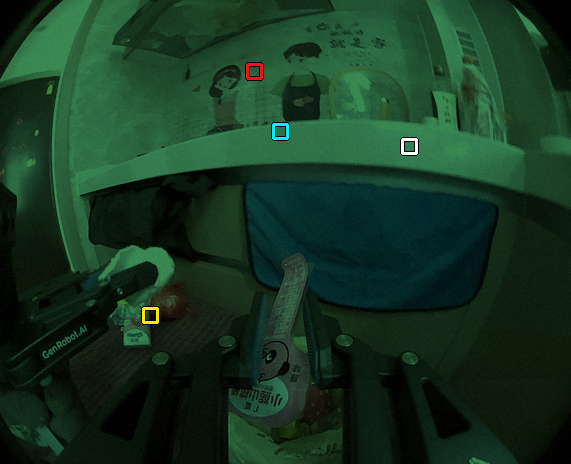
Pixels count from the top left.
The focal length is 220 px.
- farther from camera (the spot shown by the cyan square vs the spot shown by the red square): The spot shown by the red square.
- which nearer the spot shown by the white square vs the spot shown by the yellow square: The spot shown by the white square.
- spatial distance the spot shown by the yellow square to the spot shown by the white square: 50.0 cm.
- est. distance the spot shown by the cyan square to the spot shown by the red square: 82.0 cm.
